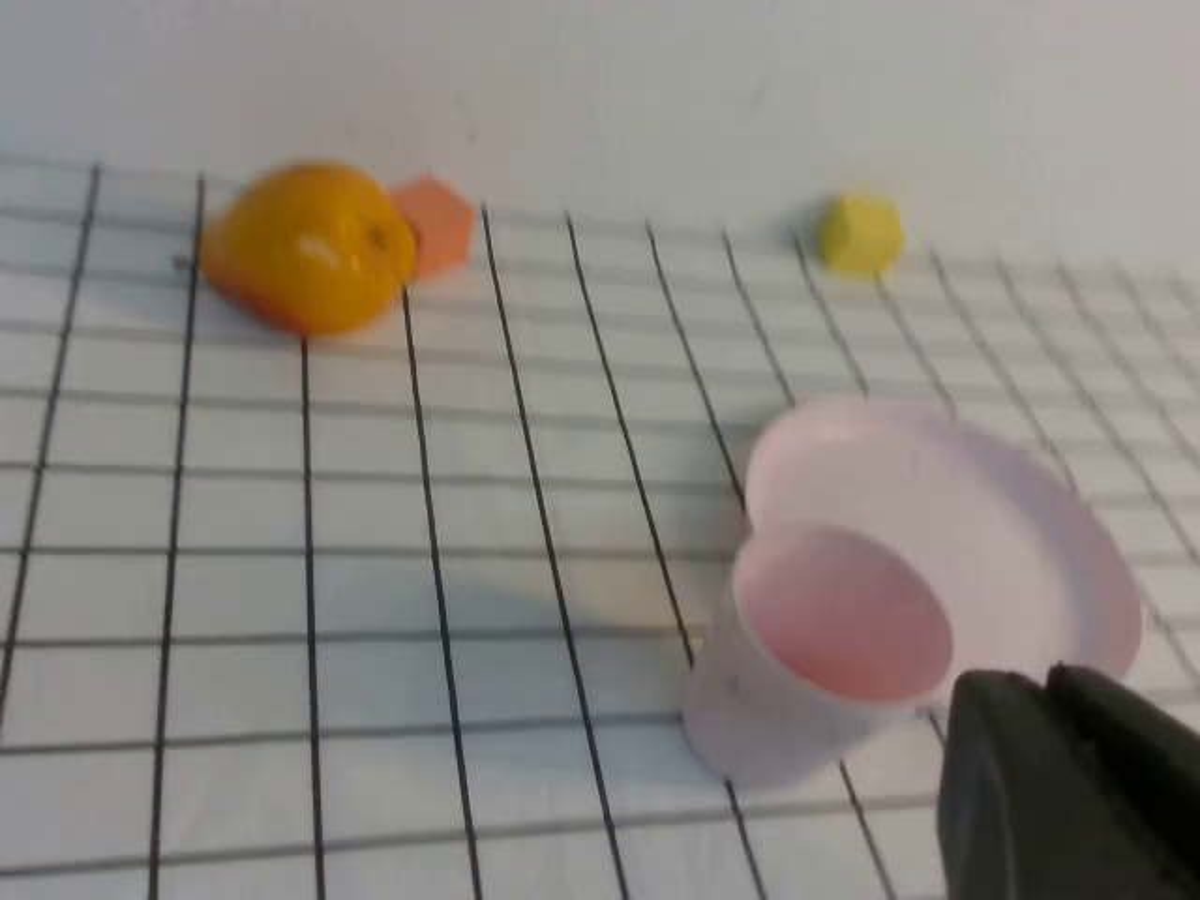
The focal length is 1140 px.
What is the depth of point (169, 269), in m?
0.515
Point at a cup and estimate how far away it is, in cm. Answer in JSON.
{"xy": [827, 645], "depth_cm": 41.7}
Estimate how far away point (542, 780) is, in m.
0.392
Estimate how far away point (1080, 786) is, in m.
0.089
